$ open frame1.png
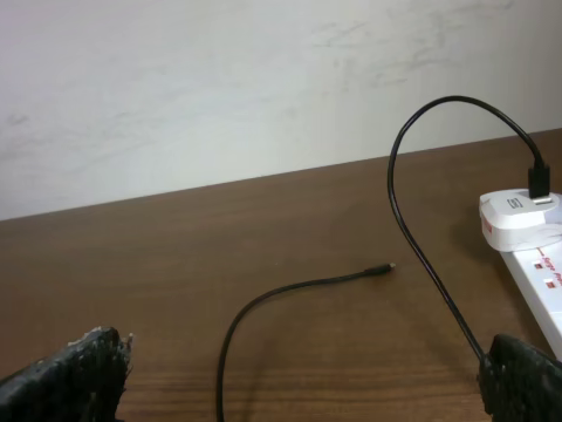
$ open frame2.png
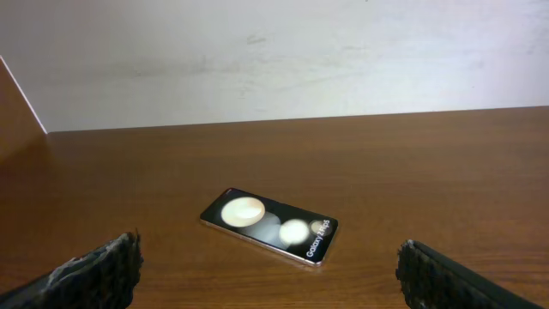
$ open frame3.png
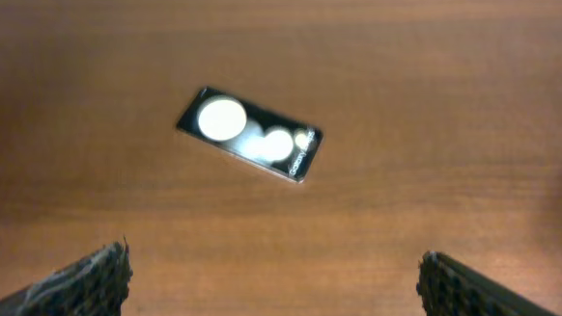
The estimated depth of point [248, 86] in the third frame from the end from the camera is 57.5 cm.
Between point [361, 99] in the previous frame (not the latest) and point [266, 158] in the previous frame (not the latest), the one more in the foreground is point [266, 158] in the previous frame (not the latest).
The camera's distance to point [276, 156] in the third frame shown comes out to 35.3 cm.
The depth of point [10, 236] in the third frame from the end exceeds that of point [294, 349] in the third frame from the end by 37.4 cm.
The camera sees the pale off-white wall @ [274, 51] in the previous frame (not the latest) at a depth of 55.3 cm.
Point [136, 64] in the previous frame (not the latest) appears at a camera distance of 56.9 cm.
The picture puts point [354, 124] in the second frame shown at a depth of 57.8 cm.
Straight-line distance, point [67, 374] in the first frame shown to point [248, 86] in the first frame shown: 54.4 cm.
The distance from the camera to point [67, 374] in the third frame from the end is 7.7 cm.
